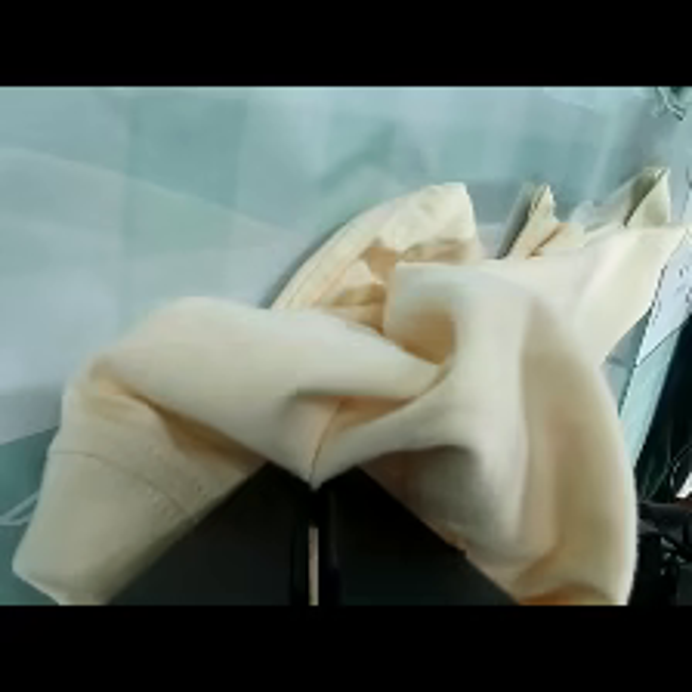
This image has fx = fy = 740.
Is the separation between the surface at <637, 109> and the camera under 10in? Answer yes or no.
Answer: no
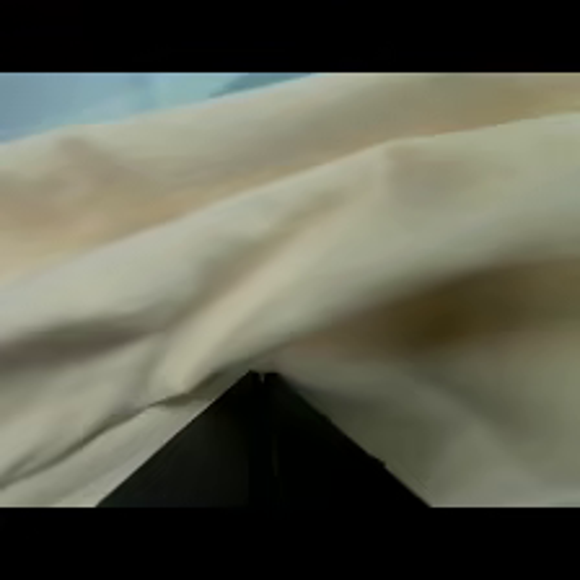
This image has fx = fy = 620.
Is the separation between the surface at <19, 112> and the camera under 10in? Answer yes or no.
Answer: yes
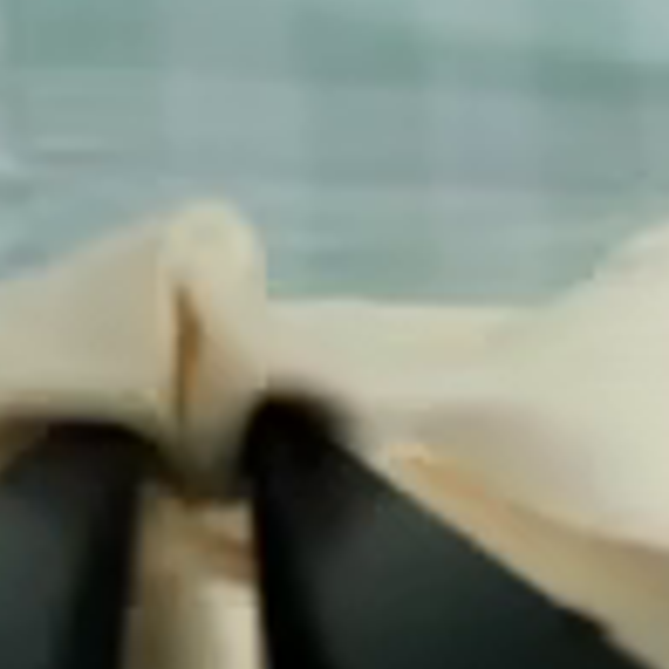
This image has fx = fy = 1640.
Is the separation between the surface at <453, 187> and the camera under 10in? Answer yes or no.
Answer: no
